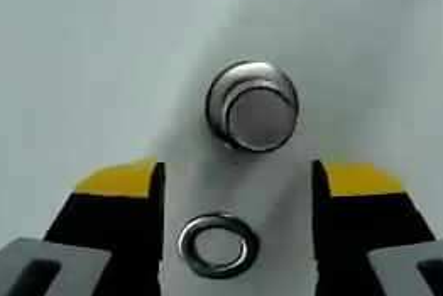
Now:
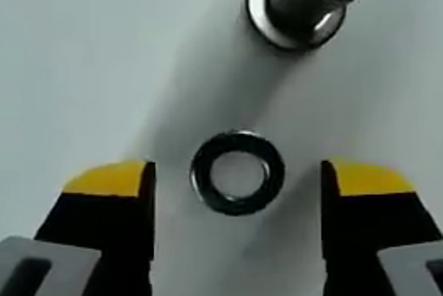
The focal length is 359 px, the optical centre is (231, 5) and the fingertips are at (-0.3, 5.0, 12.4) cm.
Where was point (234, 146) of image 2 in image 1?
[214, 225]
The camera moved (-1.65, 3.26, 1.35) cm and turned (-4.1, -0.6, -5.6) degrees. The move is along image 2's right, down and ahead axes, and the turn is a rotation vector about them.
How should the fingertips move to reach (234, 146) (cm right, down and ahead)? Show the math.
In image 1: (214, 225)
Lens distortion: too large to triangulate
Depth: about 13.2 cm
Right of the camera: about 0.1 cm
Down from the camera: about 5.5 cm
From the fingertips = (right, down, depth) - fingertips = (0.1, 5.5, 13.2) - (-0.3, 5.0, 12.4) = (0.4, 0.5, 0.8) cm
Between the fingers? maybe
